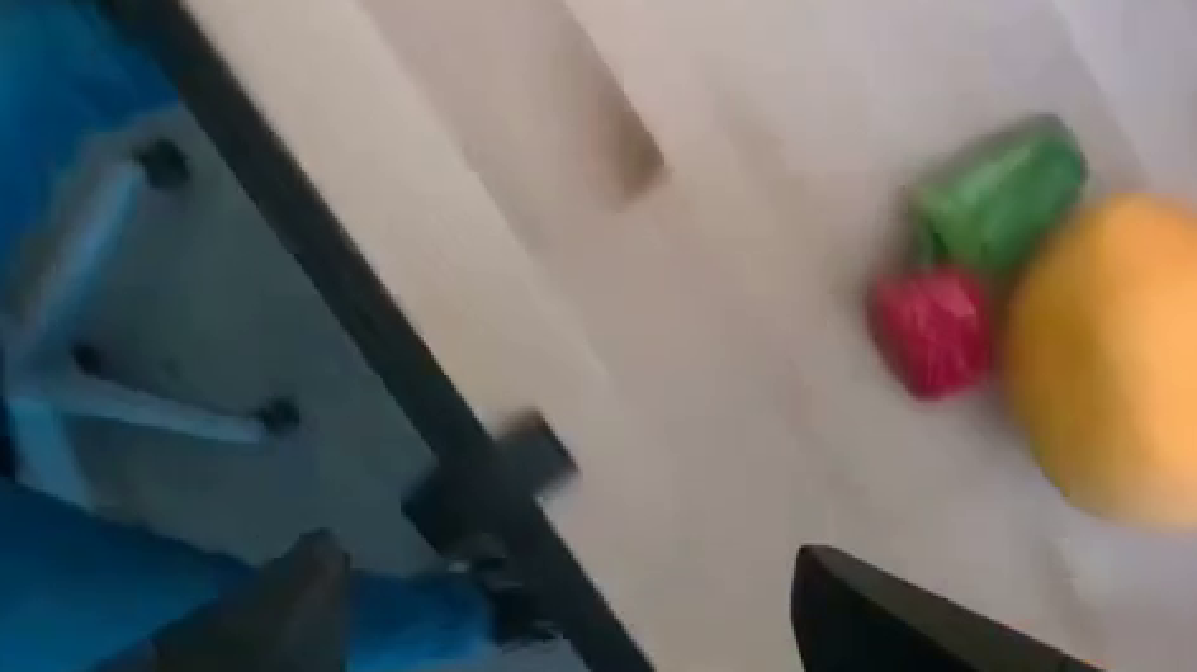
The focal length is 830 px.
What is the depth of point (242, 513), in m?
1.100
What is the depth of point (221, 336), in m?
1.030
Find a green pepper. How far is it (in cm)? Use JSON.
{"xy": [995, 201], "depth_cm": 19.2}
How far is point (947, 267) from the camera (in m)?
0.201
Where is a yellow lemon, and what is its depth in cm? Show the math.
Position in the image: (1157, 376)
Endpoints: (1158, 199), (1158, 526)
Size in the image = 526 − 199 = 327 px
Actual size ≈ 6.9 cm
Depth = focal length × actual size / size in the image = 830 × 6.9 / 327 = 17.5 cm
